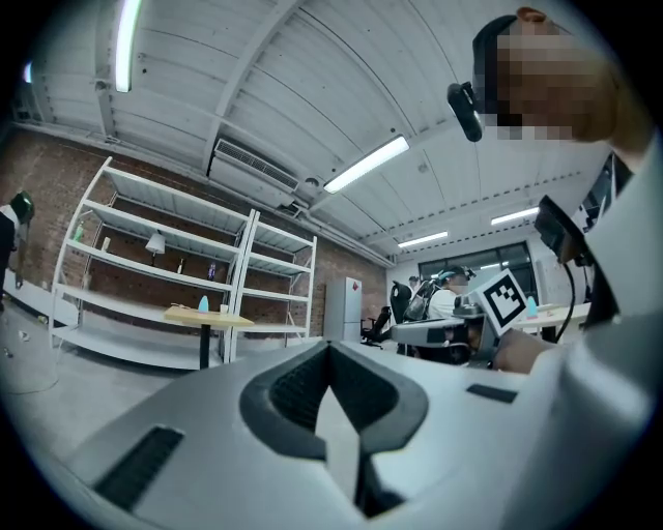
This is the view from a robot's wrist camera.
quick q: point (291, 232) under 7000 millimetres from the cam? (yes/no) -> yes
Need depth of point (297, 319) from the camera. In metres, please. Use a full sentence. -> The camera sees point (297, 319) at a depth of 2.68 metres.
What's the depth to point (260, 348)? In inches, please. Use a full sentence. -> Looking through the camera, point (260, 348) is about 82 inches away.
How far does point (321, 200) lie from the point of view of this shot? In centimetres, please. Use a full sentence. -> The distance from the camera to point (321, 200) is 260 centimetres.
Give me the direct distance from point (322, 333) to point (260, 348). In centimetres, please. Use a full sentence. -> From point (322, 333) to point (260, 348) it is 126 centimetres.
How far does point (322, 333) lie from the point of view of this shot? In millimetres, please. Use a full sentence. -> Point (322, 333) sits 2956 millimetres from the camera.
